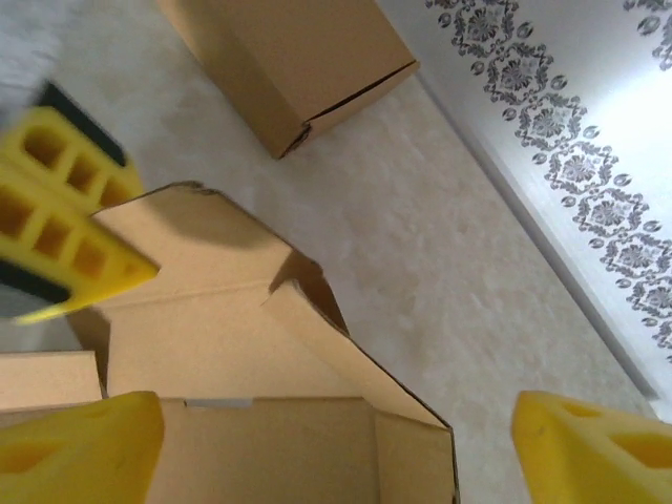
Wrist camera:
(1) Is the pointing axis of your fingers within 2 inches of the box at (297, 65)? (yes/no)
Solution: No.
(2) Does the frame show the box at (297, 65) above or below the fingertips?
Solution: The box at (297, 65) appears above the fingertips in the frame.
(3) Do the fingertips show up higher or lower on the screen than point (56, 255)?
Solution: In the 2D image, the fingertips appear lower than point (56, 255).
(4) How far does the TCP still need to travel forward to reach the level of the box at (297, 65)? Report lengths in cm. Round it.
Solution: It's 25 centimeters.
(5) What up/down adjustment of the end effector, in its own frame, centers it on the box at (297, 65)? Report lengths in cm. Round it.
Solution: The gripper should go 7 centimeters up.
